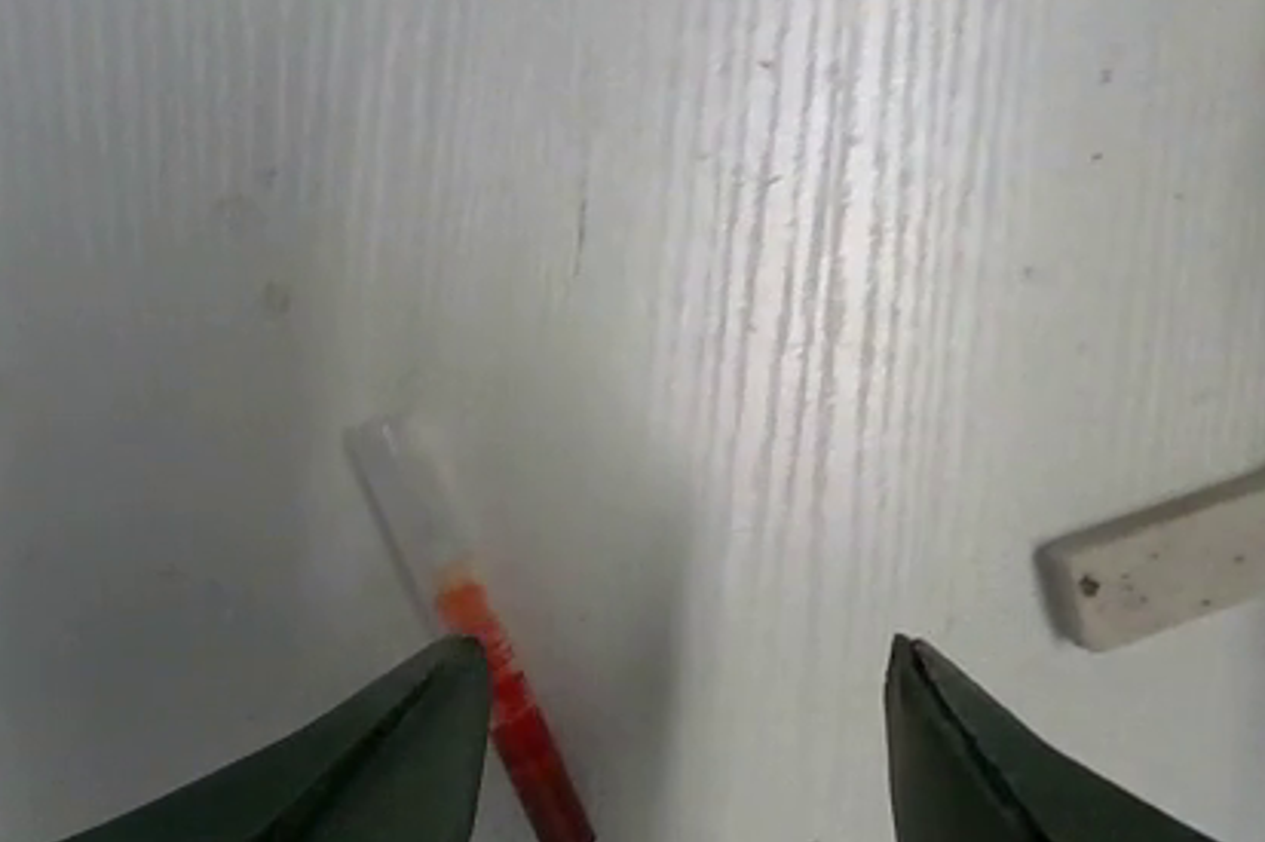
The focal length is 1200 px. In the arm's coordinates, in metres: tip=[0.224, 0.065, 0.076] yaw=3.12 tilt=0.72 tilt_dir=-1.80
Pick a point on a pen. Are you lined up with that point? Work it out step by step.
Pen: at (546, 819)
Going straight down, the gripper lands at: (631, 551)
Gap right in the picture ≈ -0.016 m
Gap up in the picture ≈ -0.048 m
Picture right, in the arm's axes = (cos(yaw), sin(yaw)) = (cos(3.12), sin(3.12)) = (-1.000, 0.022)
Picture up, in the arm's axes = (-sin(yaw), cos(yaw)) = (-0.022, -1.000)
Move = gap right * picture right + gap up * picture up = -0.016 * (-1.000, 0.022) + (-0.048) * (-0.022, -1.000) = (0.017, 0.048) m
New position = tip + move = (0.224, 0.065) + (0.017, 0.048) = (0.241, 0.113) m
Length of the move = sqrt(0.017^2 + 0.048^2) = 0.051 m
Lined up (within 0.02 m)? 0.051 >= 0.02, so no
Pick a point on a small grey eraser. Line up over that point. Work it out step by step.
Small grey eraser: at (1183, 552)
Going straight down, the gripper lands at: (631, 551)
Gap right in the picture ≈ 0.102 m
Gap up in the picture ≈ -0.001 m
Picture right, in the arm's axes = (cos(yaw), sin(yaw)) = (cos(3.12), sin(3.12)) = (-1.000, 0.022)
Picture up, in the arm's axes = (-sin(yaw), cos(yaw)) = (-0.022, -1.000)
Move = gap right * picture right + gap up * picture up = 0.102 * (-1.000, 0.022) + (-0.001) * (-0.022, -1.000) = (-0.102, 0.003) m
New position = tip + move = (0.224, 0.065) + (-0.102, 0.003) = (0.122, 0.068) m
Length of the move = sqrt((-0.102)^2 + 0.003^2) = 0.102 m
Lined up to begin with (within 0.02 m)? 0.102 >= 0.02, so no
